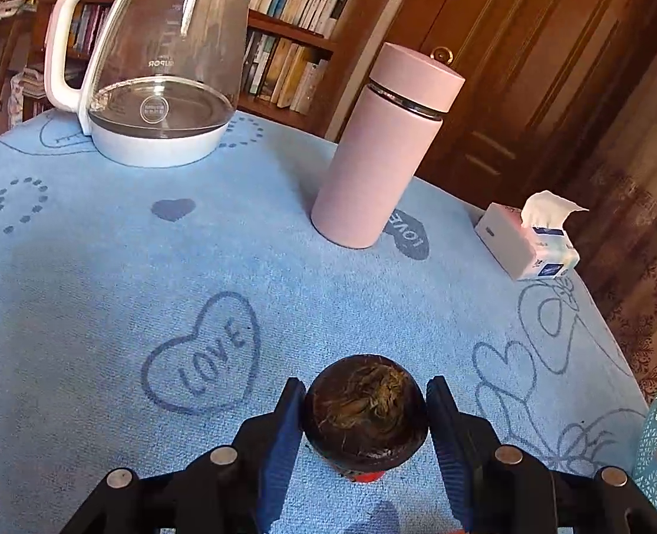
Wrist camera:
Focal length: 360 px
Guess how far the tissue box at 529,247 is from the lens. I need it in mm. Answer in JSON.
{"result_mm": 349}
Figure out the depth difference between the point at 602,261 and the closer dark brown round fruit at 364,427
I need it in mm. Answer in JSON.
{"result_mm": 658}
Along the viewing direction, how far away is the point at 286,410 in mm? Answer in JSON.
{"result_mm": 99}
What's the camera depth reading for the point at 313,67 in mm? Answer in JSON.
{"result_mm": 968}
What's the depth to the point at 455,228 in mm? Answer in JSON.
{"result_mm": 398}
